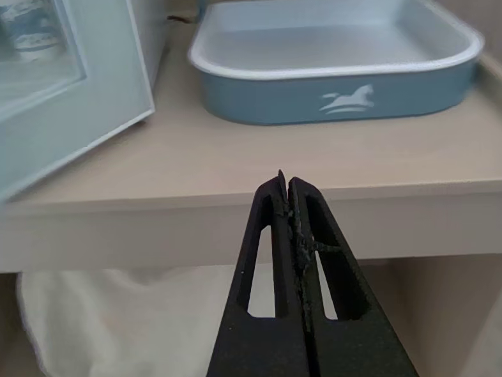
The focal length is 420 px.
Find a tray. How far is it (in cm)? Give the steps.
Location: (340, 79)
Edge pixels: (194, 66), (483, 47)
Size in pixels = sqrt((483 - 194)^2 + (66 - 47)^2) = 290 px
Actual size: about 31.3 cm
Distance = focal length * actual size / size in pixels = 420 * 31.3 / 290 = 45.3 cm
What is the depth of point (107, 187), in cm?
38.9
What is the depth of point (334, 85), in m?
0.429
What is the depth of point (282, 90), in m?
0.435
